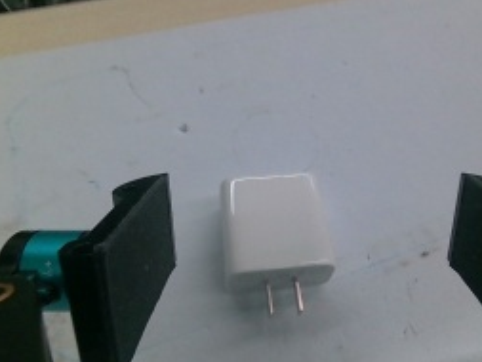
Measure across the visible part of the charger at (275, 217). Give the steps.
Actual span ≈ 5.2 cm
Edges: (273, 175), (280, 287)
Span in the image = √((280 - 273)² + (287 - 175)²) = 112 px
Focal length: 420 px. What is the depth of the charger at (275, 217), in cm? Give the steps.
Depth = focal length · actual span / span in the image = 420 · 5.2 / 112 = 19.5 cm
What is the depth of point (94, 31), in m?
0.293
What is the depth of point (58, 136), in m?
0.233
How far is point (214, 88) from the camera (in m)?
0.262
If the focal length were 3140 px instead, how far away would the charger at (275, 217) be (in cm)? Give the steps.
Depth = focal length · actual span / span in the image = 3140 · 5.2 / 112 = 145.8 cm
